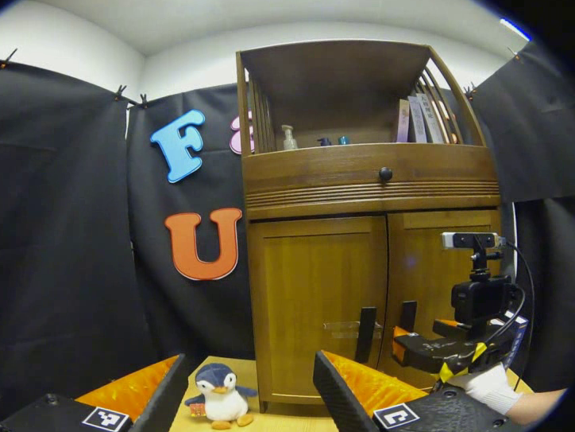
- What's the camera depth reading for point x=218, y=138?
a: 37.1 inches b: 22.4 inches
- a
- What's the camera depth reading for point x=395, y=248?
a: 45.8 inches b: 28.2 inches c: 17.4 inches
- c
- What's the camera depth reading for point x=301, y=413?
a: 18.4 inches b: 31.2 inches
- a
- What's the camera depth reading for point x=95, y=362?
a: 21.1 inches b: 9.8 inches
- a
